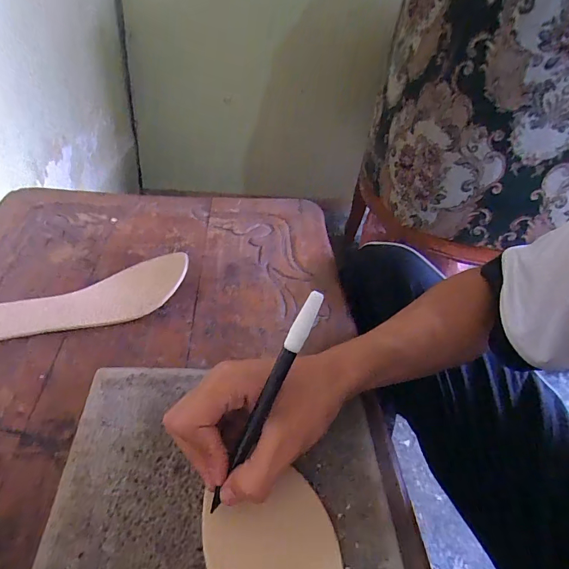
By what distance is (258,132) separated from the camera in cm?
153.8

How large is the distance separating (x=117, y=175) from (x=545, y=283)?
1.017m

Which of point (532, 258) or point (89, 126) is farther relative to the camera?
point (89, 126)

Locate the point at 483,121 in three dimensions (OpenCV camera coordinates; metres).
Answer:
(0.330, -0.269, 0.646)

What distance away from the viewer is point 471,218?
0.747 metres

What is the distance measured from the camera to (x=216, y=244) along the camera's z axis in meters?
0.512

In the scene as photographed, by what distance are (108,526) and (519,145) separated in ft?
2.470

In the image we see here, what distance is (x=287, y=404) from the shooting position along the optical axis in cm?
22.9

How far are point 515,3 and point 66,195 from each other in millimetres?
704

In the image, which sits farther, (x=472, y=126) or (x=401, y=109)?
(x=401, y=109)

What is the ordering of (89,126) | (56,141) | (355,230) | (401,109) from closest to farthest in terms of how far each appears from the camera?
1. (56,141)
2. (401,109)
3. (89,126)
4. (355,230)

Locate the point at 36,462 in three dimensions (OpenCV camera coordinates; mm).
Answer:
(-180, 129, 276)

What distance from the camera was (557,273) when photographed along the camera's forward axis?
295mm

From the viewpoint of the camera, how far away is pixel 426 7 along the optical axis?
2.498ft

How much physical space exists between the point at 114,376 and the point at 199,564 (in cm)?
15.9

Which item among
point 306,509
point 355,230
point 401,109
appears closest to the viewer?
point 306,509

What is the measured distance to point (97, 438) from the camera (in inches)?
10.91

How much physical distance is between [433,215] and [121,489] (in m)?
0.705

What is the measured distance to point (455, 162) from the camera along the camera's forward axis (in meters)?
0.694

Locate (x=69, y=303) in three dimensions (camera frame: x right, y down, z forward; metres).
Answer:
(-0.218, 0.019, 0.390)

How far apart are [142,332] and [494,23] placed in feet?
2.202

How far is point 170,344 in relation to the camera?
37.2cm

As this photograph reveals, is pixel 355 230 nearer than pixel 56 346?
No
